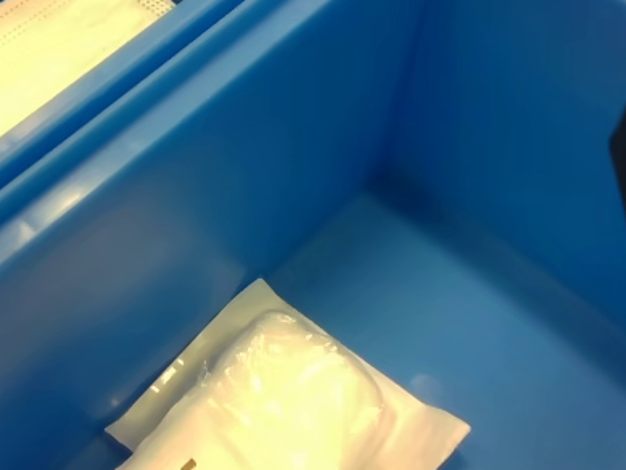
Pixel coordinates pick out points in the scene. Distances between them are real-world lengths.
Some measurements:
<question>For the log: distance between the point at (581, 321) and the point at (322, 243)?</question>
<answer>3.3 in.</answer>
<question>Give me the depth of the point at (287, 185).</question>
<answer>11.2 in.</answer>
<question>How much distance separates the camera from the point at (581, 321)?</question>
<answer>12.6 in.</answer>
